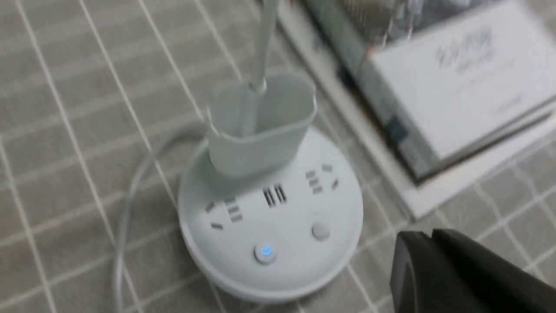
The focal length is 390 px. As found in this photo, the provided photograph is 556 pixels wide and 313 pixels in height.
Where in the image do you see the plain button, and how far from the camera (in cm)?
(320,231), 28.7 cm

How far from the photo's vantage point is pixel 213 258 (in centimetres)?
26.8

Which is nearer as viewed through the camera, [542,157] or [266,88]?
[266,88]

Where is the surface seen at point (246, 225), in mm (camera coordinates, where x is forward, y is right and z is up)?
(283, -24, -46)

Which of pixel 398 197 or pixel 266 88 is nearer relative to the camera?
pixel 266 88

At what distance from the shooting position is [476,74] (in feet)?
1.169

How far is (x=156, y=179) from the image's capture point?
31.7cm

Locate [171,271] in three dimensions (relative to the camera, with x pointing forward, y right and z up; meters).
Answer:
(0.289, -0.080, -0.081)

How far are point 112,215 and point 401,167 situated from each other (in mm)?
242

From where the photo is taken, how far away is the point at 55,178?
1.013ft

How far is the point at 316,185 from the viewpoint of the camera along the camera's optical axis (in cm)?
30.2

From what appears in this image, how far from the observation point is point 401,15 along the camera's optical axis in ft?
1.222

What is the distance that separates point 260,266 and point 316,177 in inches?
3.19

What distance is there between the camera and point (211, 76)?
362 millimetres

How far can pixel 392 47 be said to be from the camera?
0.356 m

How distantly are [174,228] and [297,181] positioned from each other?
10.1cm

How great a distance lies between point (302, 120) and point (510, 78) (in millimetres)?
218

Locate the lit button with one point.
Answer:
[266, 251]

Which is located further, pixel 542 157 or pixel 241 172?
pixel 542 157
